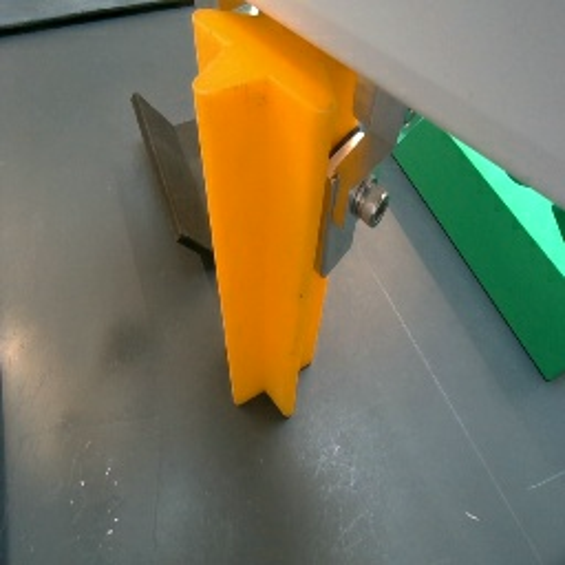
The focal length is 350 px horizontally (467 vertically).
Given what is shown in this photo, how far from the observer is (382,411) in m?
0.210

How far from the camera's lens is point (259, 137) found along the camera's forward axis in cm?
10.6

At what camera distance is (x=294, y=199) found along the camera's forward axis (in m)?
0.112

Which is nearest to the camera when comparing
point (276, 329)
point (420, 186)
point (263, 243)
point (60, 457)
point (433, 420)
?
point (263, 243)

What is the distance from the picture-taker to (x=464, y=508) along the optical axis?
189mm

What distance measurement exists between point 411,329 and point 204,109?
19.1cm

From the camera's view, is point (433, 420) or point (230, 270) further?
point (433, 420)

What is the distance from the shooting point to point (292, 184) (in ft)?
0.360

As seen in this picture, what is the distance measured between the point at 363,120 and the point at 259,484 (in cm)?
14.9

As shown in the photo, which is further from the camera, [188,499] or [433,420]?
[433,420]

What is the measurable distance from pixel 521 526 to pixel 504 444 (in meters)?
0.033

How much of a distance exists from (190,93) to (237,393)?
0.786 feet

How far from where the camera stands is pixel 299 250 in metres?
0.124

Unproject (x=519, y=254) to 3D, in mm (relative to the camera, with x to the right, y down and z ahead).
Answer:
(160, -14, 224)

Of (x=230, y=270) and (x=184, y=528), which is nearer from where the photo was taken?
(x=230, y=270)

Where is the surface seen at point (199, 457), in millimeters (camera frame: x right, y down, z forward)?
(-42, 73, 190)

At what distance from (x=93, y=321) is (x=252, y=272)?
0.443ft

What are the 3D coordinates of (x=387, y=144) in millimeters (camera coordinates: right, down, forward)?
(37, -34, 113)

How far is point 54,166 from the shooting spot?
27.7 centimetres

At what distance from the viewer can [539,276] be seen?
0.215m

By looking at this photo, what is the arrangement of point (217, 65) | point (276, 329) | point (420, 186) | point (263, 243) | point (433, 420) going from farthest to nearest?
1. point (420, 186)
2. point (433, 420)
3. point (276, 329)
4. point (263, 243)
5. point (217, 65)

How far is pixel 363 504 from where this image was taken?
7.33 inches

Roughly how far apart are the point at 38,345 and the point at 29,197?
10.2 cm
